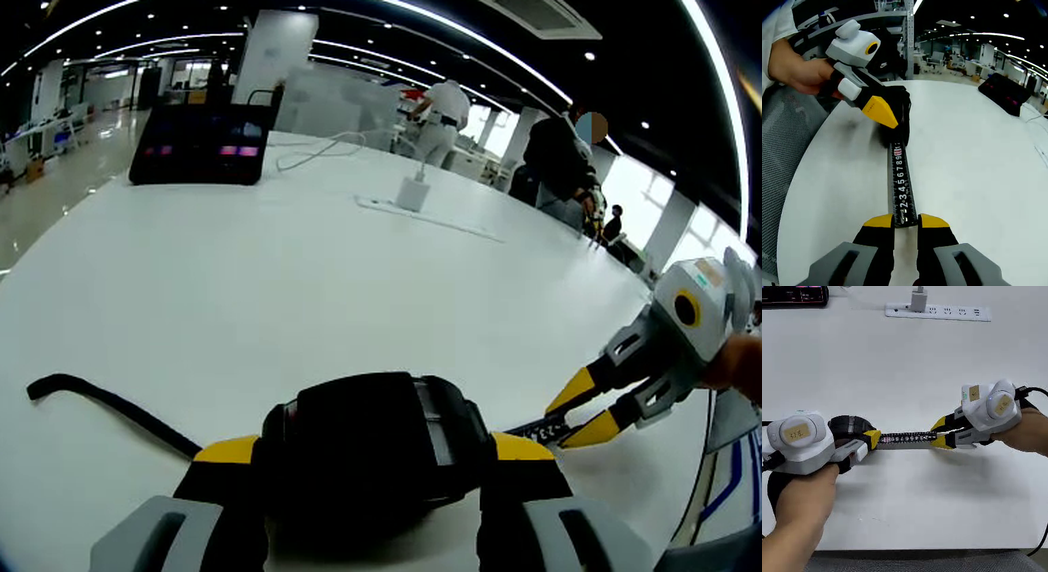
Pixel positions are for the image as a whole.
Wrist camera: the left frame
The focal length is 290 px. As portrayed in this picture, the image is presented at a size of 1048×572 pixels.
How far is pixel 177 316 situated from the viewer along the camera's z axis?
17.6cm

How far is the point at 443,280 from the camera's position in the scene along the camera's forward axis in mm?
335

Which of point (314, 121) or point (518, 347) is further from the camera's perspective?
point (314, 121)

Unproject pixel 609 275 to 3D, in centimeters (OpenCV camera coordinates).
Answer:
(82.0, -5.7, 80.2)

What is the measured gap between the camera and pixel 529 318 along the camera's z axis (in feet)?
1.090

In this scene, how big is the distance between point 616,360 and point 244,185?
0.506 m

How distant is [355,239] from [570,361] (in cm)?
30.5

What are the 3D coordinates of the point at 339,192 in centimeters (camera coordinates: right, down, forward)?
(-7.2, -15.9, 47.1)

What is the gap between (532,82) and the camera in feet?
12.045

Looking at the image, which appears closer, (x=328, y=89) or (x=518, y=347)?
(x=518, y=347)

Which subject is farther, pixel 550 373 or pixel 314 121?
pixel 314 121

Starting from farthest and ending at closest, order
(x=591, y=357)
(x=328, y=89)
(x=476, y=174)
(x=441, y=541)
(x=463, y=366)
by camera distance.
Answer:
(x=476, y=174) > (x=328, y=89) > (x=591, y=357) > (x=463, y=366) > (x=441, y=541)

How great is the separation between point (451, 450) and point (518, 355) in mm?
224

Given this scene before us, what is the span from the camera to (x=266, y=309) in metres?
0.213

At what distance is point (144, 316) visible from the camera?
0.164 meters

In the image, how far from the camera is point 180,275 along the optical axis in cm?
21.1

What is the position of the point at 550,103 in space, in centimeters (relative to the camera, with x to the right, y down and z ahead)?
(312.7, -350.7, 390.8)

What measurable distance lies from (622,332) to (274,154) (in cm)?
69.8

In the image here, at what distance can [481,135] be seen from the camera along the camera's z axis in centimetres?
542.7

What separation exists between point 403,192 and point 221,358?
1.302 ft

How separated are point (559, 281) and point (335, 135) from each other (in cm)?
90.1

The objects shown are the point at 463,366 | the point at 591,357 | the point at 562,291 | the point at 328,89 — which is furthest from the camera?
the point at 328,89

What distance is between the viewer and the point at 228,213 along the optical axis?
318 millimetres
